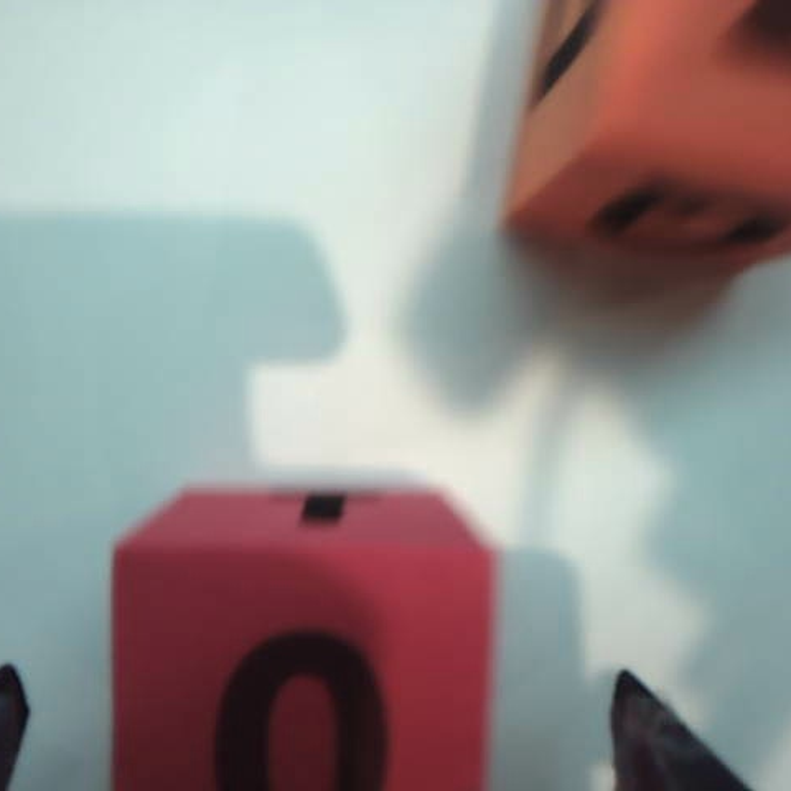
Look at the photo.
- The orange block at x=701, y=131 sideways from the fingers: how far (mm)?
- Right by 49 millimeters
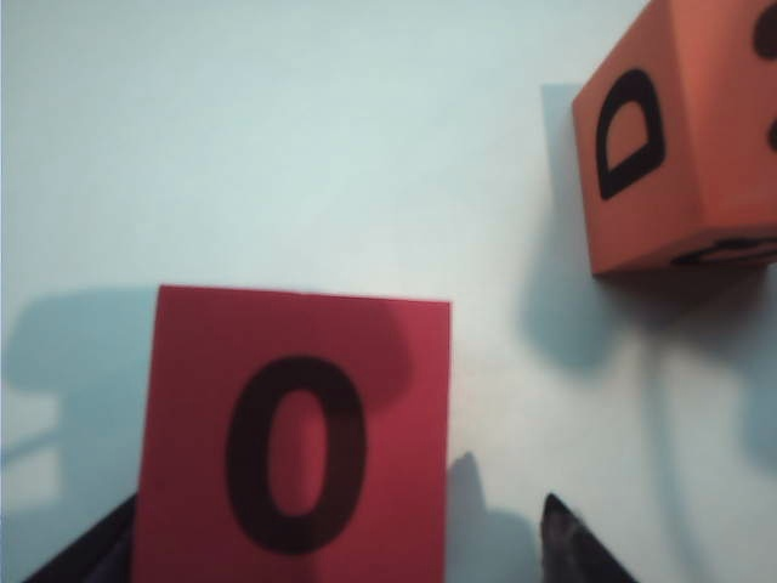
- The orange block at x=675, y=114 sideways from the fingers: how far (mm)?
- Right by 63 millimeters
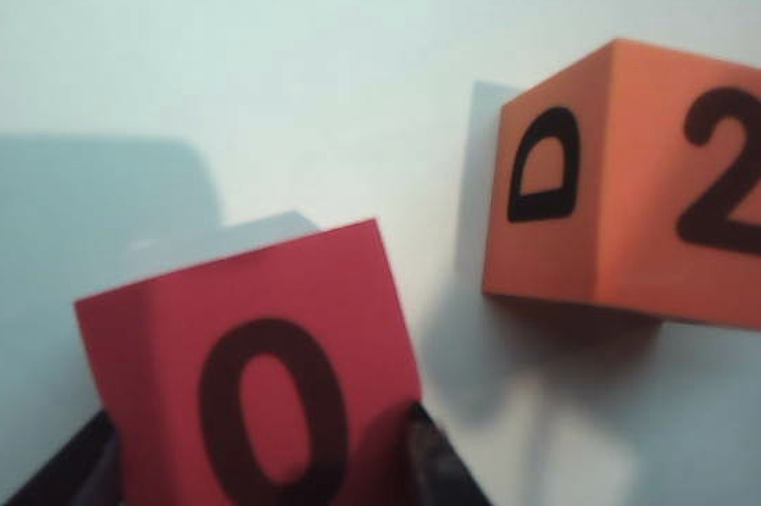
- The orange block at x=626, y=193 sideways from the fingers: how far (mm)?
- Right by 63 millimeters
